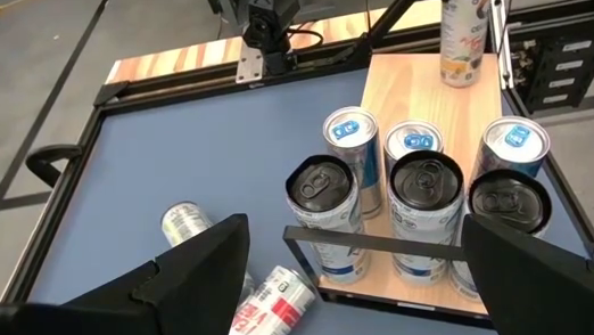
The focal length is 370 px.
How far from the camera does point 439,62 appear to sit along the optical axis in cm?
52.7

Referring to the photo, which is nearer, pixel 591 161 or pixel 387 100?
pixel 387 100

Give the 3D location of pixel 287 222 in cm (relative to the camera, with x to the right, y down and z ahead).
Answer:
(-1.3, 7.7, 51.7)

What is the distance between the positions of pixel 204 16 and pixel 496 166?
2.732 metres

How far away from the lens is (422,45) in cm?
64.9

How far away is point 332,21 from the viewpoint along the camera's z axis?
31.59 inches

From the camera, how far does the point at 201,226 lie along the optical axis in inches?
18.95

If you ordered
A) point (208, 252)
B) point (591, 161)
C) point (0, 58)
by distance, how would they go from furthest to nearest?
point (0, 58), point (591, 161), point (208, 252)

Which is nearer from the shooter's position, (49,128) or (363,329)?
(363,329)

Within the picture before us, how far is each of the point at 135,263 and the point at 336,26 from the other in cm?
59.6

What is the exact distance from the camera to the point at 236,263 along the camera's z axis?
0.311ft

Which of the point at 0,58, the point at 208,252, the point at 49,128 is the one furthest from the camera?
the point at 0,58

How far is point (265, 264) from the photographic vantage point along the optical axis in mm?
484

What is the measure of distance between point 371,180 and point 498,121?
132mm

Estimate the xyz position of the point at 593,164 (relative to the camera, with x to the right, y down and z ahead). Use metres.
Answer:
(1.148, -0.010, 1.339)

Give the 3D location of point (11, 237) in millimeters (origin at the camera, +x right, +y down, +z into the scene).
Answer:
(-1312, 323, 1781)

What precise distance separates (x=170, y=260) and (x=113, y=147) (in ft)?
2.294

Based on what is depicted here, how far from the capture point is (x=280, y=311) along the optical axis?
393 mm

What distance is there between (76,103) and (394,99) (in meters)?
2.343

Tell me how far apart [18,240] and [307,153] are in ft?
5.811

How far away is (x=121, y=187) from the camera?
0.630 meters

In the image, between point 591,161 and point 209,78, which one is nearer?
point 209,78

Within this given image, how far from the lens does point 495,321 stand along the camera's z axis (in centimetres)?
8.7
